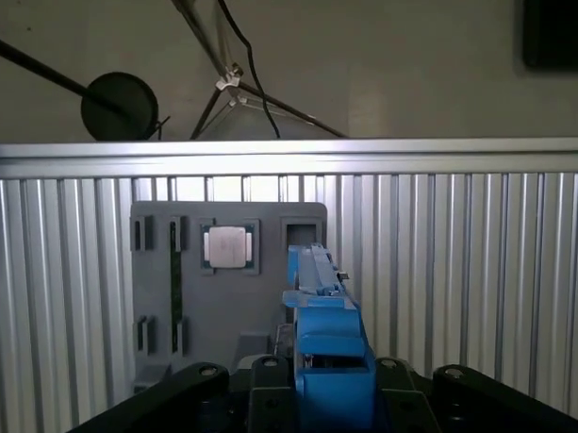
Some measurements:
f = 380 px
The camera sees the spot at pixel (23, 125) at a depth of 116.5 cm.
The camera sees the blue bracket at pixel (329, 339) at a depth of 11.2 cm.
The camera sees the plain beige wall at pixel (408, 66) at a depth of 120.6 cm.
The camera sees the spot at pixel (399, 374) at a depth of 10.8 cm.
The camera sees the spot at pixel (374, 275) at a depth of 40.8 cm.
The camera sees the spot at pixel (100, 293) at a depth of 39.4 cm.
